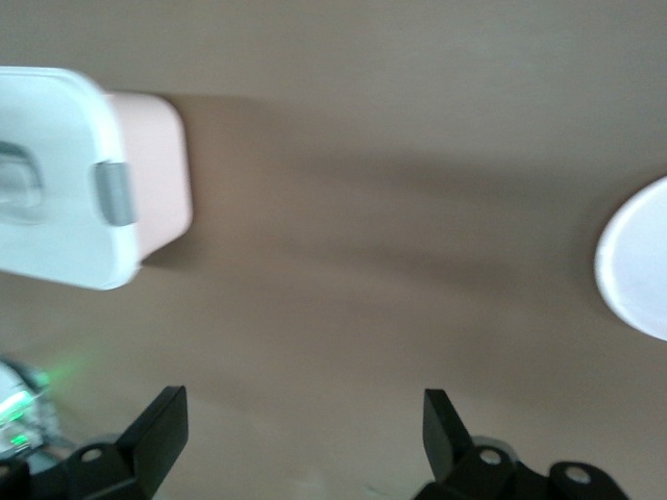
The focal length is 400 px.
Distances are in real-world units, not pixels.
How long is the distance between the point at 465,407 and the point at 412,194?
296 mm

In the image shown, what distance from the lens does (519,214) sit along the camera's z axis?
0.44m

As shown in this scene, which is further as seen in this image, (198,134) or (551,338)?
(198,134)

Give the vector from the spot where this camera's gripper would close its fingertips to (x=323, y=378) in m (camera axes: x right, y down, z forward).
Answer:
(-0.008, 0.128, 0.433)

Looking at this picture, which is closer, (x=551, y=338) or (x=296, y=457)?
(x=551, y=338)

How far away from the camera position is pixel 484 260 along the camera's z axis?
1.531 feet

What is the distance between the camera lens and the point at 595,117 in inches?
15.27

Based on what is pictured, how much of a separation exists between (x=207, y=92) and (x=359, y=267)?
29.2cm

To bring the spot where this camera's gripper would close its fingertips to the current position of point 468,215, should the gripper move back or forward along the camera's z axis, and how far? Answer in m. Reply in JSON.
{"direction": "forward", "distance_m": 0.291}

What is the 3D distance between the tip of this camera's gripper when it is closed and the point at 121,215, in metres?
0.34

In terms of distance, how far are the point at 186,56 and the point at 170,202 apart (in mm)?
183

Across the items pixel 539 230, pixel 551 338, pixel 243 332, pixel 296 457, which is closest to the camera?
pixel 539 230

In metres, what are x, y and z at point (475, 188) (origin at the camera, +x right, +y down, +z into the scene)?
(0.154, -0.070, 0.444)

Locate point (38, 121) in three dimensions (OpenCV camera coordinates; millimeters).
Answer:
(-300, -131, 403)

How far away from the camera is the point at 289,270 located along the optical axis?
554 mm

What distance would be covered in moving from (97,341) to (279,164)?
0.51m

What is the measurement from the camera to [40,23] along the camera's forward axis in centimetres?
55.0

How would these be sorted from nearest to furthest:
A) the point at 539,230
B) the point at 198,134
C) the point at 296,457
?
the point at 539,230
the point at 198,134
the point at 296,457

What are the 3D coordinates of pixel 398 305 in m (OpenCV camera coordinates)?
(0.080, 0.070, 0.519)

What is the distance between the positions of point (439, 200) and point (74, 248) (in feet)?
1.35

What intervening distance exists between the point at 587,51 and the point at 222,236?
1.549 ft

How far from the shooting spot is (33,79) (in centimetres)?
38.8

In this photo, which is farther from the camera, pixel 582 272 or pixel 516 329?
pixel 516 329

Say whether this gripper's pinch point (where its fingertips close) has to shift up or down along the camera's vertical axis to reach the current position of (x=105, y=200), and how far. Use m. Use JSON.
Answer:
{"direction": "up", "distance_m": 0.112}

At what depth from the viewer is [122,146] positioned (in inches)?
15.75

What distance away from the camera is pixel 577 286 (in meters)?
0.44

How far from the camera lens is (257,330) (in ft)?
1.99
